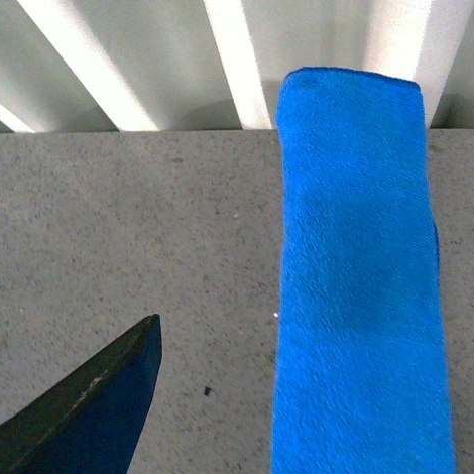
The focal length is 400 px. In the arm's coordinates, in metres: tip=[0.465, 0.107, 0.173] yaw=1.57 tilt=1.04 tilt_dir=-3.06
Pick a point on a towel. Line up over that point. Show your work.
Towel: pixel (361, 410)
Where the gripper would land: (326, 405)
Gap right in the picture ≈ 0.018 m
Gap up in the picture ≈ -0.002 m
Picture right, in the arm's axes = (cos(yaw), sin(yaw)) = (cos(1.57), sin(1.57)) = (0.001, 1.000)
Picture up, in the arm's axes = (-sin(yaw), cos(yaw)) = (-1.000, 0.001)
Move = gap right × picture right + gap up × picture up = 0.018 × (0.001, 1.000) + (-0.002) × (-1.000, 0.001) = (0.002, 0.018) m
Target = tip + move = (0.465, 0.107) + (0.002, 0.018) = (0.467, 0.125) m
Length of the move = √(0.002² + 0.018²) = 0.018 m
Lined up before moving (within 0.02 m)? 0.018 < 0.02, so yes
